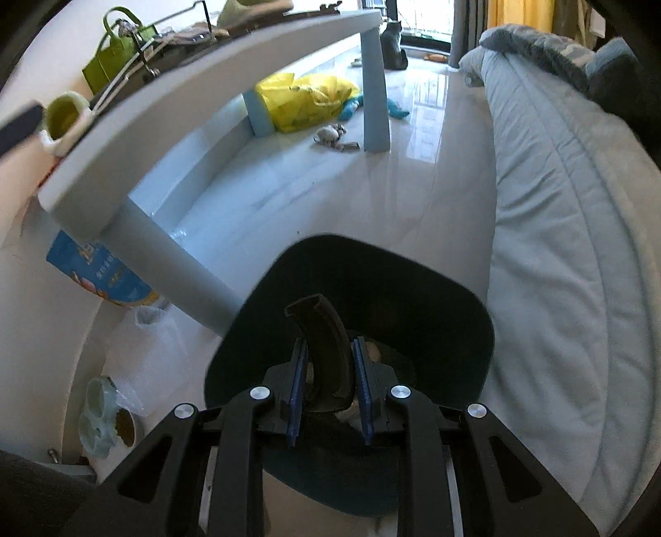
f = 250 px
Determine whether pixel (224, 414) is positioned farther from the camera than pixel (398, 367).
no
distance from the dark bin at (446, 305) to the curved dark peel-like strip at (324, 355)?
approximately 6.5 inches
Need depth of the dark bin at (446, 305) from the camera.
approximately 8.9 inches
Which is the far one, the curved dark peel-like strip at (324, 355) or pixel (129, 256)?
pixel (129, 256)
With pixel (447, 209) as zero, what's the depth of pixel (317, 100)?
approximately 6.7 inches
